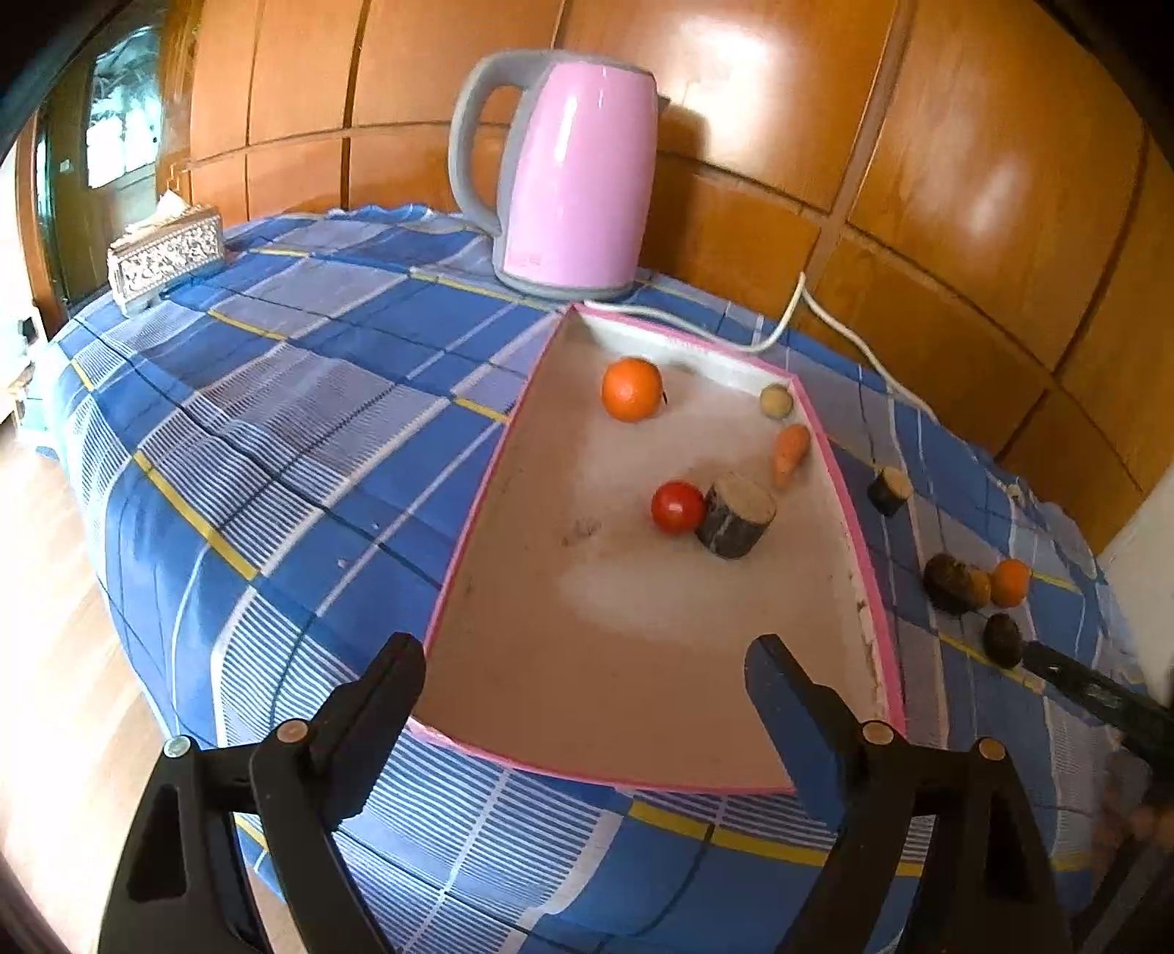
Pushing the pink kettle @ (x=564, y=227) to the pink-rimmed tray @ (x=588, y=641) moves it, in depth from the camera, closer
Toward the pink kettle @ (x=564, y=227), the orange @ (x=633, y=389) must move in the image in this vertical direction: up.
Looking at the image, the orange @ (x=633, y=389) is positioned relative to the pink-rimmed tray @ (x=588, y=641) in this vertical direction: up.
